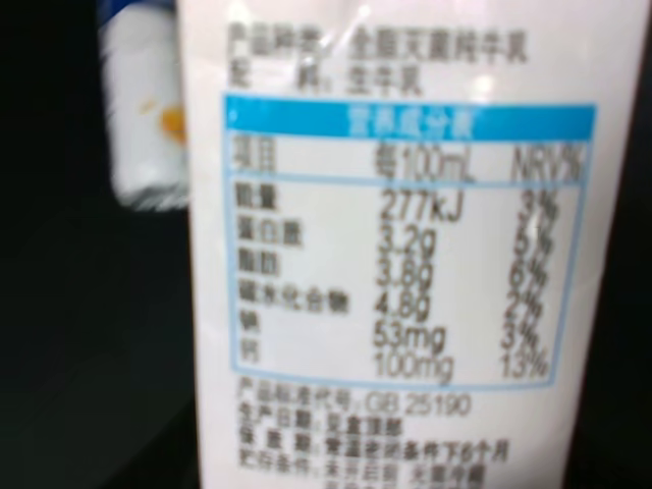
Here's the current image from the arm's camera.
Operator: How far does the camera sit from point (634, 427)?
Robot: about 32.9 centimetres
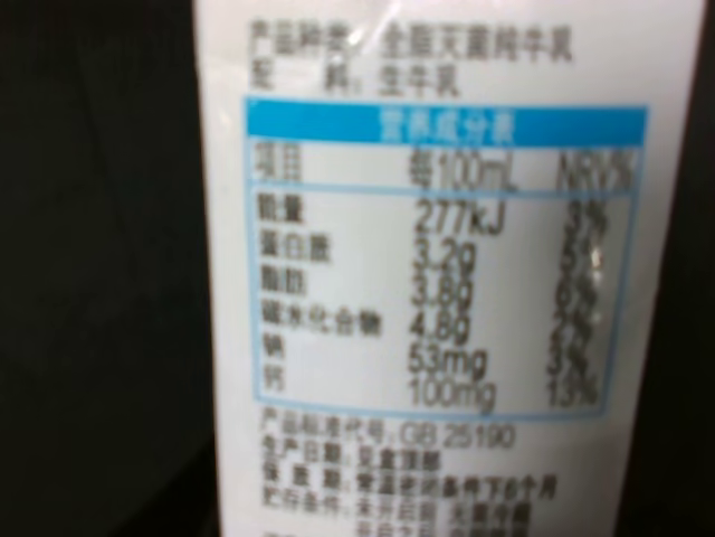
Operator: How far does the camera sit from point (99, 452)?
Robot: about 25.1 centimetres
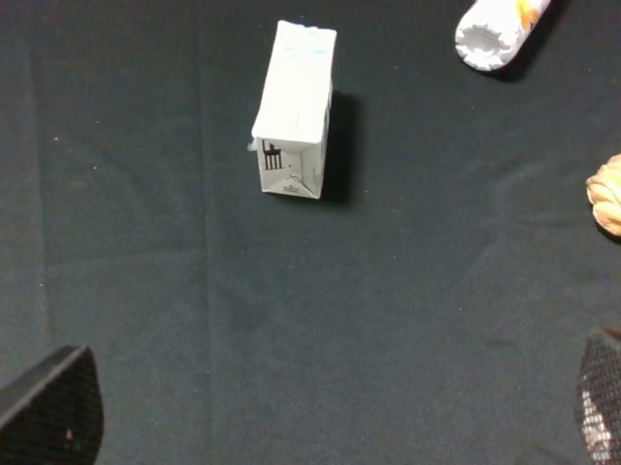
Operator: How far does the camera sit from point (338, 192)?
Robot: about 41.8 centimetres
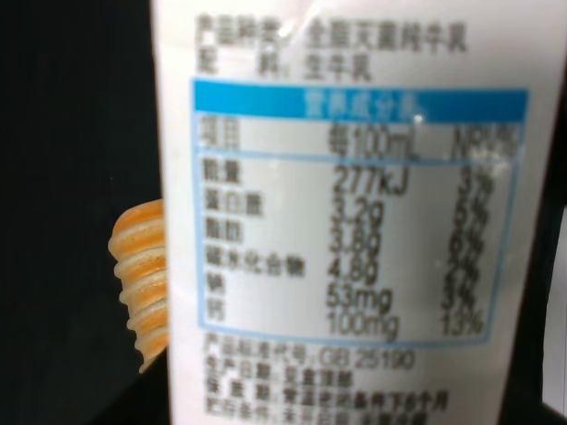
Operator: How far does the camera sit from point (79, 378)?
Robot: about 35.7 centimetres
